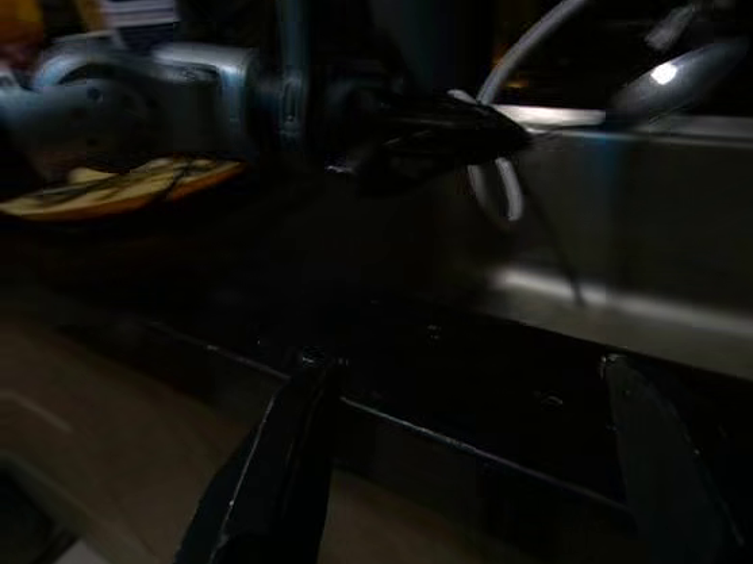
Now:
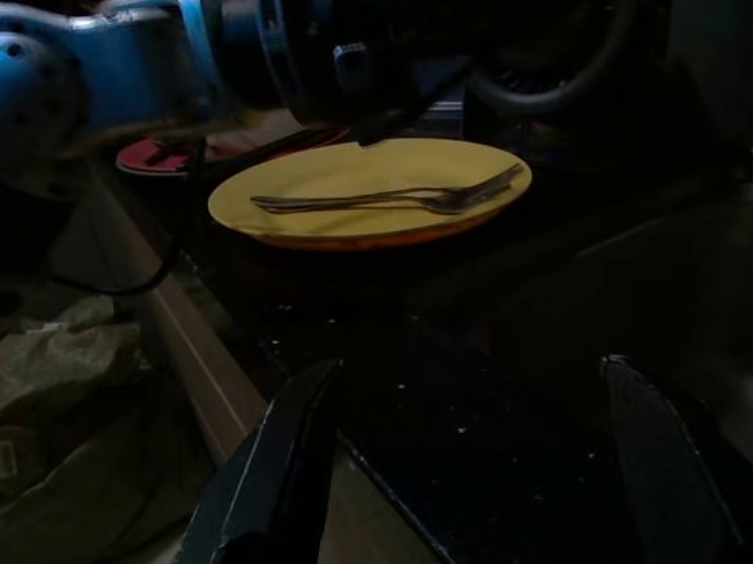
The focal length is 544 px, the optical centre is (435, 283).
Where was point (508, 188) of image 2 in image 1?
hidden
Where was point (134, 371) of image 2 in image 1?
out of view
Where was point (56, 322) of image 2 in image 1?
out of view
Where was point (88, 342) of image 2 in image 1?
out of view
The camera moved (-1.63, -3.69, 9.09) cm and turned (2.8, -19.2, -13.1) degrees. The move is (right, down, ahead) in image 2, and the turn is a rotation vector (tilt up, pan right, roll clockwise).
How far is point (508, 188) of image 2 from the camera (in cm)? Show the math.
Same point in image 1: hidden, so can't triangulate
Estimated depth ~ 34.7 cm
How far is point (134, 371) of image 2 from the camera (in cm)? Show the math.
Same point in image 1: out of view, so can't triangulate
Estimated depth ~ 106.9 cm
